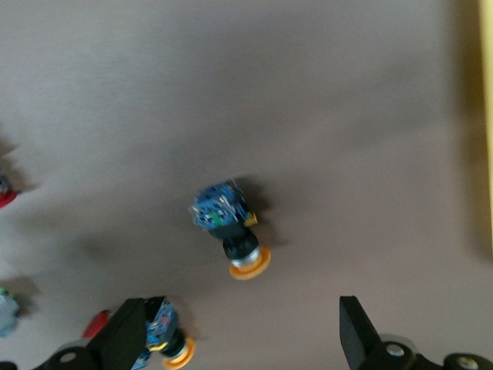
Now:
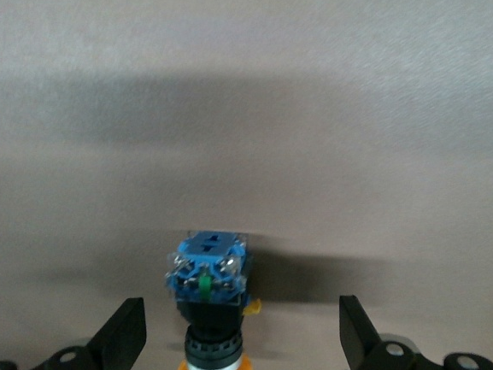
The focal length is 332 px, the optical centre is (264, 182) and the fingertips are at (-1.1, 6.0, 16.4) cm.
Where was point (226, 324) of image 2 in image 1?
[238, 233]
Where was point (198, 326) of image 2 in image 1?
[224, 239]
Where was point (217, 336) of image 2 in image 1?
[236, 240]
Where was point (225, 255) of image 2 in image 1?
[218, 198]
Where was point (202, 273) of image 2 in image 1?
[211, 211]
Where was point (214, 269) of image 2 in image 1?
[215, 207]
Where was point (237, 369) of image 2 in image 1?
[260, 253]
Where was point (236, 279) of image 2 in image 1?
[229, 209]
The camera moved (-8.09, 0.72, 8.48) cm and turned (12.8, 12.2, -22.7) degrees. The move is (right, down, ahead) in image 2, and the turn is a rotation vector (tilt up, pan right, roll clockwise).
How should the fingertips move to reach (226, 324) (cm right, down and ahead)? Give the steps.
Same point in image 1: (238, 233)
Lens distortion: small
With the camera's turn undone = (238, 233) rotated by (-12.8, -12.2, 22.7) degrees = (127, 285)
Disparity in x = 127 - 226 = -99 px
Pixels from centre = 127 - 264 = -137 px
Depth = (focal length × move right - pixels from centre × move ahead) / disparity = (332 × (-8.09) - (-137) × 8.48) / (-99) = (-2685.88 - (-1161.76)) / (-99) = -1524.12 / (-99) = 15.4 cm
Right of the camera = (x - centre x) × depth / focal length = (226 - 264) × 15.4 / 332 = -1.8 cm
Down from the camera = (y - centre y) × depth / focal length = (324 - 182) × 15.4 / 332 = 6.6 cm
Offset = (right, down, depth) - fingertips = (-1.8, 6.6, 15.4) - (-1.1, 6.0, 16.4) = (-0.7, 0.6, -1.0) cm
If I closed now, would that point be between the fingertips? yes
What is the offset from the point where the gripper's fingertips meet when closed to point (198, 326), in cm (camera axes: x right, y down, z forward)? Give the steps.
Same point in image 1: (224, 239)
Lens distortion: small
With the camera's turn undone = (224, 239) rotated by (-12.8, -12.2, 22.7) degrees = (108, 286)
Disparity in x = 108 - 198 = -90 px
Pixels from centre = 108 - 264 = -156 px
Depth = (focal length × move right - pixels from centre × move ahead) / disparity = (332 × (-8.09) - (-156) × 8.48) / (-90) = (-2685.88 - (-1322.88)) / (-90) = -1363 / (-90) = 15.1 cm
Right of the camera = (x - centre x) × depth / focal length = (198 - 264) × 15.1 / 332 = -3.0 cm
Down from the camera = (y - centre y) × depth / focal length = (326 - 182) × 15.1 / 332 = 6.5 cm
Offset = (right, down, depth) - fingertips = (-3.0, 6.5, 15.1) - (-1.1, 6.0, 16.4) = (-1.9, 0.5, -1.3) cm
If I closed now, would that point be between the fingertips? yes
